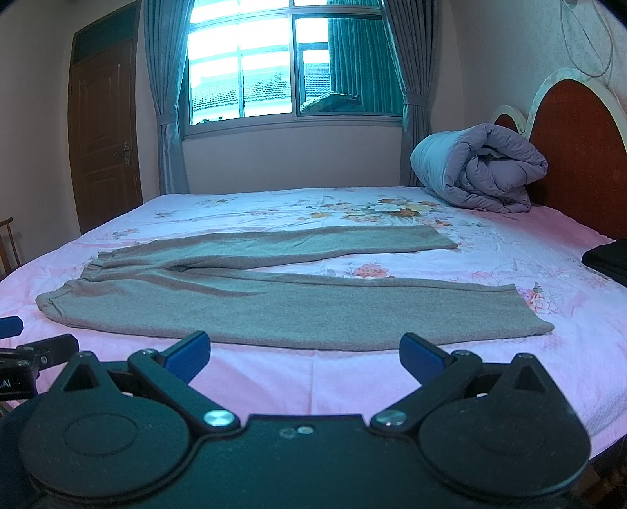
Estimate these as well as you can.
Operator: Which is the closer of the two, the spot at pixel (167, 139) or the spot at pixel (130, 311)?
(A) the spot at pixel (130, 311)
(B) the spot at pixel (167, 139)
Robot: A
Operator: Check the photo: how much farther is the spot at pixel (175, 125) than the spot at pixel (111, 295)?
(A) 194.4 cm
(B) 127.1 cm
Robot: B
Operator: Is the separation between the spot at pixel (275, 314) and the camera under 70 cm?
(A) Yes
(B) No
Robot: A
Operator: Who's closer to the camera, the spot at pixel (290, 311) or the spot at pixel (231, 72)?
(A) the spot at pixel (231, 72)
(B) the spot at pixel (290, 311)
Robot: B
